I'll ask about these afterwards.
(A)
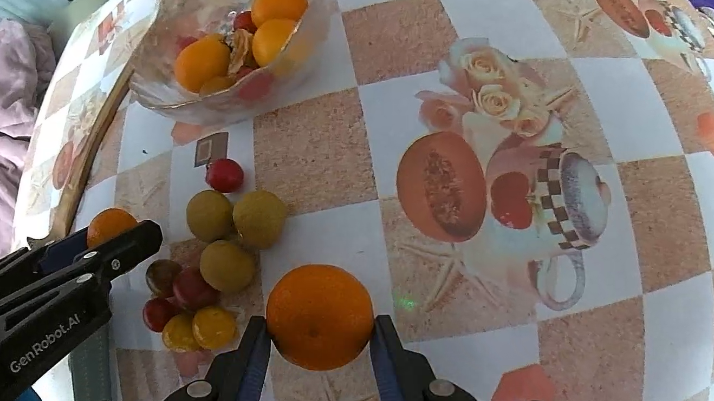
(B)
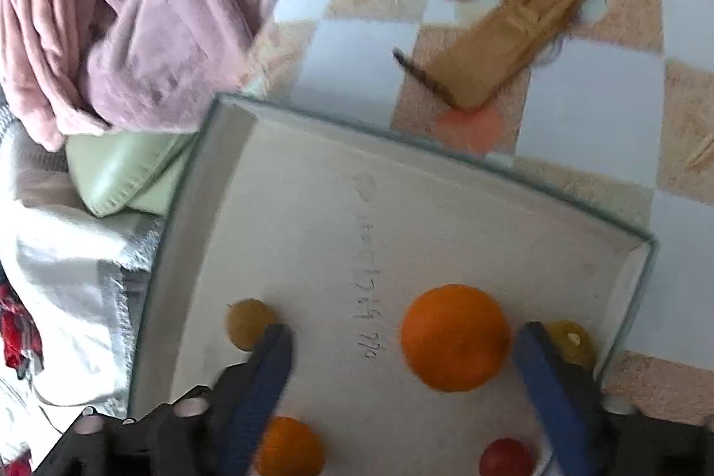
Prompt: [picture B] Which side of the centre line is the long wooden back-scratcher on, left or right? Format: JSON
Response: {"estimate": "right"}

